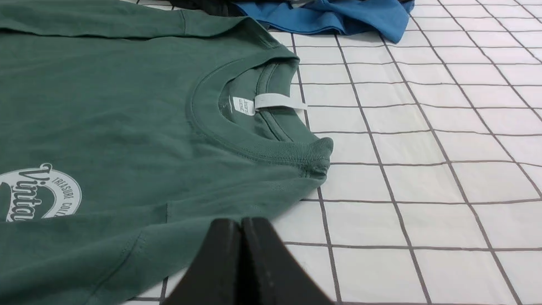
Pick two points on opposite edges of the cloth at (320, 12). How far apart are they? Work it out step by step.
Physical size ≈ 19.4 cm
Edges: (236, 5), (408, 20)
Size in pixels = √((408 - 236)² + (20 - 5)²) = 173 px
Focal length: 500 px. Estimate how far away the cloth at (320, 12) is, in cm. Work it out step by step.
Depth = focal length · physical size / size in pixels = 500 · 19.4 / 173 = 56.1 cm
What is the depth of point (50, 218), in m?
0.325
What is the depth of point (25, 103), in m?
0.447
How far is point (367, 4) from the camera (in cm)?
56.7
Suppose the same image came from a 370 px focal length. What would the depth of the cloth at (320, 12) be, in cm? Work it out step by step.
Depth = focal length · physical size / size in pixels = 370 · 19.4 / 173 = 41.5 cm
